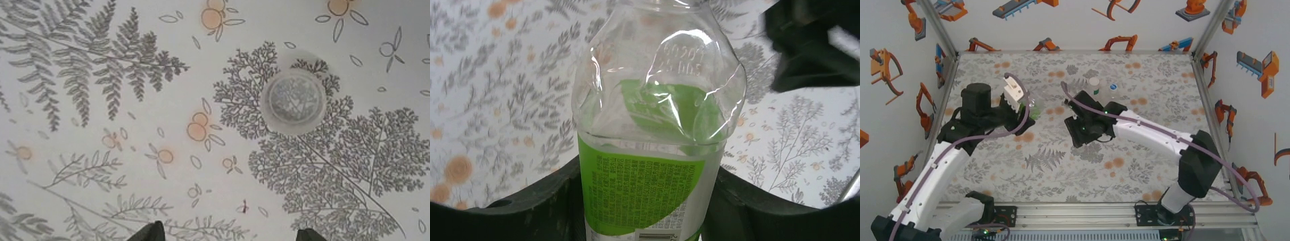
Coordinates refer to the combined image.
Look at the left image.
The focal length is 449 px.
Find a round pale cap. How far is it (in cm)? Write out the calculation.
Position in the image: (295, 100)
Endpoints: (259, 102), (327, 102)
Span in the image = 327 - 259 = 68 px
True span ≈ 3.4 cm
Depth = focal length · true span / span in the image = 449 · 3.4 / 68 = 22.4 cm
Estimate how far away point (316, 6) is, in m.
0.212
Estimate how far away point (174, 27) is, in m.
0.226
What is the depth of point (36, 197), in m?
0.281
